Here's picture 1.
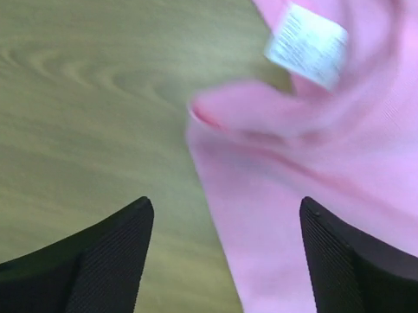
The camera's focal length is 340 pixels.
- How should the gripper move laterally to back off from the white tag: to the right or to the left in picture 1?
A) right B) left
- B) left
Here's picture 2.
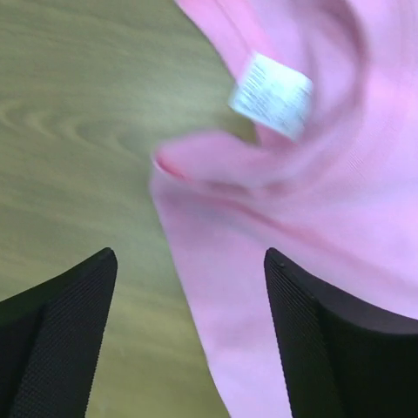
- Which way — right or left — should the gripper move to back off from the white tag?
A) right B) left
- B) left
